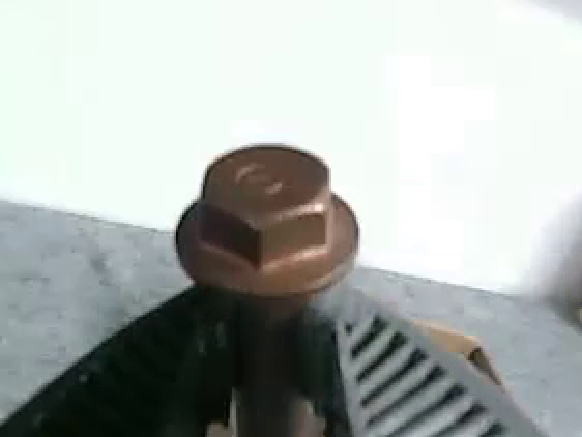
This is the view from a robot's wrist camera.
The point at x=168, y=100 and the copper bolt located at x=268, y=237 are 0.448m apart.
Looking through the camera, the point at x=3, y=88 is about 0.501m away.
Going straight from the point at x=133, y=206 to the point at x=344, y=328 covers 0.468m.
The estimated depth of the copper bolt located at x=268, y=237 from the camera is 0.101m.
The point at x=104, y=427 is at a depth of 0.099m.
